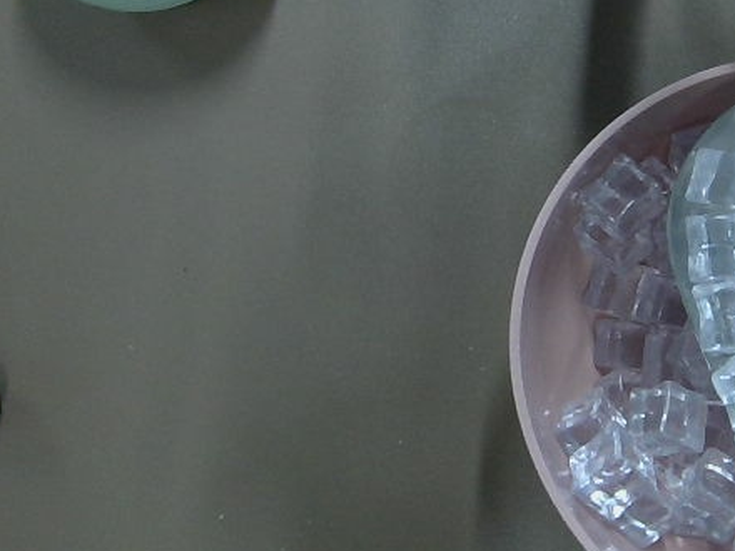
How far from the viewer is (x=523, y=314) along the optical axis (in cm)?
25.9

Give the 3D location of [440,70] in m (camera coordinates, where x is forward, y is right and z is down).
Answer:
(0.368, 0.035, -0.099)

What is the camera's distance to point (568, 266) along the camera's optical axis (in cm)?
31.2

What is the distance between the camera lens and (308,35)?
0.379 meters

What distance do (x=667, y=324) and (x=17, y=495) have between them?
0.301 m

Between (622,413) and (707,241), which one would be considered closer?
(707,241)

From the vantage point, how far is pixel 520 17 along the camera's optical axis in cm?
36.6

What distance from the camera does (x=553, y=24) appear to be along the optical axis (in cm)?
36.3

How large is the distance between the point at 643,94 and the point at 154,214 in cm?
24.1

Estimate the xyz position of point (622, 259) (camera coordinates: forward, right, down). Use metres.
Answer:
(0.300, 0.101, -0.006)

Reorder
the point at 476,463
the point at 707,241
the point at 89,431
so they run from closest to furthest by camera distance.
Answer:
the point at 707,241 < the point at 476,463 < the point at 89,431

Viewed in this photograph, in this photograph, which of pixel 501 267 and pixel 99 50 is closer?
pixel 501 267

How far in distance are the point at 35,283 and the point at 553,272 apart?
24.7 cm

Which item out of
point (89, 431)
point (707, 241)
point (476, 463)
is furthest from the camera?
point (89, 431)

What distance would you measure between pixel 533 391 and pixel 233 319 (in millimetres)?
158

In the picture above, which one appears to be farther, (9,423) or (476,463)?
(9,423)

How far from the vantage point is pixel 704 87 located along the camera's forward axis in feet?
0.846

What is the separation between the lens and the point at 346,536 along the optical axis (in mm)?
351

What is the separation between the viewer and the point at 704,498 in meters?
0.280

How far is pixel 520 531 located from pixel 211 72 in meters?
0.261

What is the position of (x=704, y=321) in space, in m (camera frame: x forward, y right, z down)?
(0.258, 0.115, 0.016)

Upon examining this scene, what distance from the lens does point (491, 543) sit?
1.121ft

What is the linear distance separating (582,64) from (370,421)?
0.195 metres
